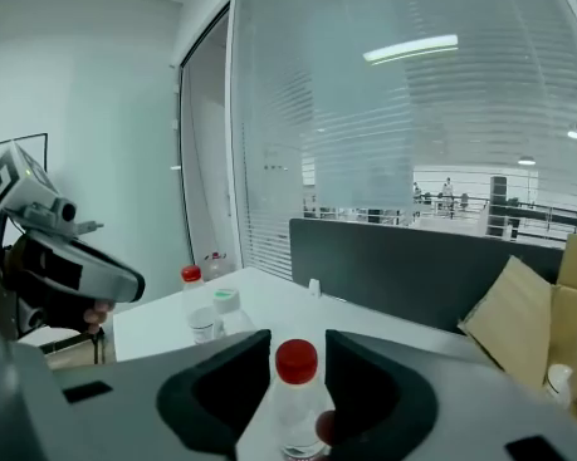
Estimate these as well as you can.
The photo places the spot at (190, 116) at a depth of 171.2 cm.
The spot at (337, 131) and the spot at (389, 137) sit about 16.3 cm from each other.
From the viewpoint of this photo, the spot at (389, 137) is 44.6 cm away.
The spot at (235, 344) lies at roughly 8.7 cm from the camera.
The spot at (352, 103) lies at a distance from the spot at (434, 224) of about 41.2 cm.
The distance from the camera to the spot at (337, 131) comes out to 54.4 cm.
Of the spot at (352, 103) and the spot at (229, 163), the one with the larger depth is the spot at (229, 163).
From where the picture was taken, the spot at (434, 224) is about 40.7 cm away.
